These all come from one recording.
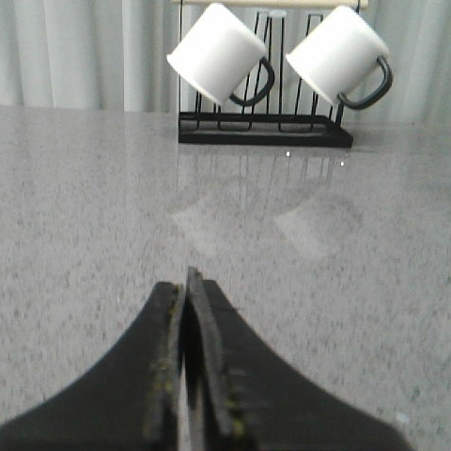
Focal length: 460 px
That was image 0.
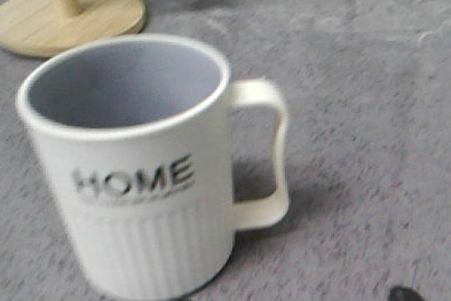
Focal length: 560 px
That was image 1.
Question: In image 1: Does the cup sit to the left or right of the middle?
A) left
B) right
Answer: A)

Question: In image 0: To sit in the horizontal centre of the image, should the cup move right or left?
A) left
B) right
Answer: A)

